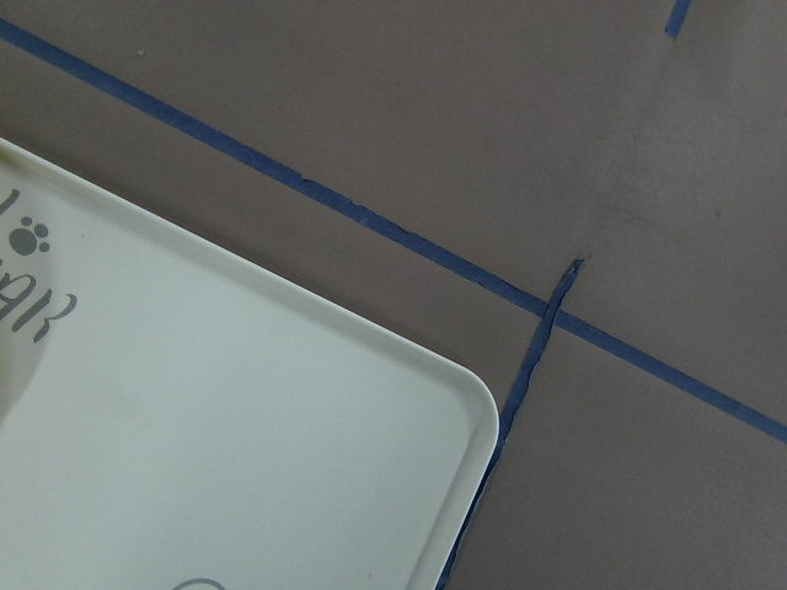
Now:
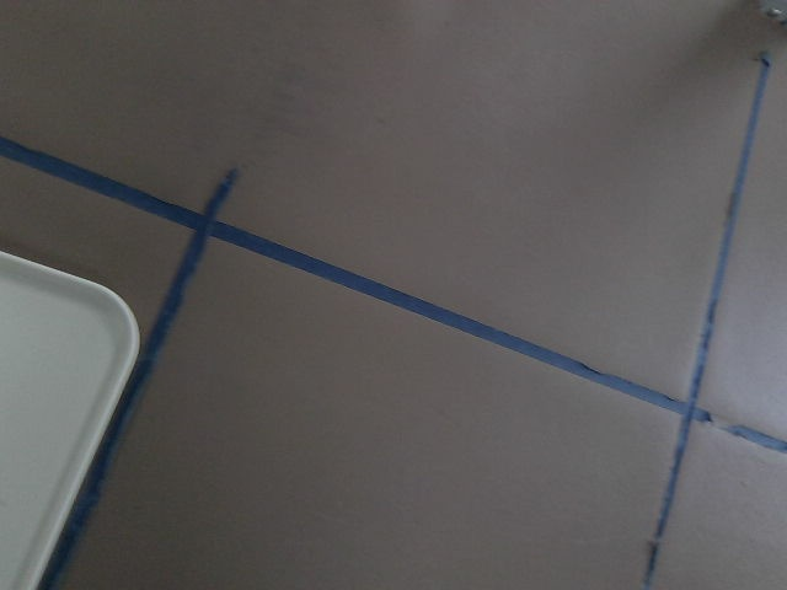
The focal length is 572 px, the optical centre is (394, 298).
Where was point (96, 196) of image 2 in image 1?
[459, 280]
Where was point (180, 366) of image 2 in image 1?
[523, 456]
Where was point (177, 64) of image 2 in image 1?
[534, 154]
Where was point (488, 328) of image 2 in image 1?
out of view
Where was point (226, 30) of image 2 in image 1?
[578, 120]
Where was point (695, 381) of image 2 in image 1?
out of view
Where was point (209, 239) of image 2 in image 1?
[554, 328]
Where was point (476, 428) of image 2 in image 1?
out of view
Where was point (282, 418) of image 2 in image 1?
[613, 518]
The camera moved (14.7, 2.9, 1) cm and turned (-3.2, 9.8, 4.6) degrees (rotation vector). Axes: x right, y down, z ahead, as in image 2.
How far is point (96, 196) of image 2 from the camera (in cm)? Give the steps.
Match in image 1: (459, 280)
Lens distortion: small
Without the rotation = (459, 280) rotated by (3.2, -9.8, -4.6) degrees = (358, 247)
Disparity in x = 358 - 96 = 262 px
Pixels from centre = 358 - 394 = -36 px
Depth = (focal length * move right - pixels from centre * move ahead) / disparity = (572 * 14.7 - (-36) * 1) / 262 = (8408.4 - (-36)) / 262 = 8444.4 / 262 = 32.2 cm
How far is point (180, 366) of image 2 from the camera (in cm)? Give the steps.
Match in image 1: (523, 456)
Lens distortion: small
Without the rotation = (523, 456) rotated by (3.2, -9.8, -4.6) degrees = (433, 412)
Disparity in x = 433 - 180 = 253 px
Pixels from centre = 433 - 394 = 39 px
Depth = (focal length * move right - pixels from centre * move ahead) / disparity = (572 * 14.7 - 39 * 1) / 253 = (8408.4 - 39) / 253 = 8369.4 / 253 = 33.1 cm
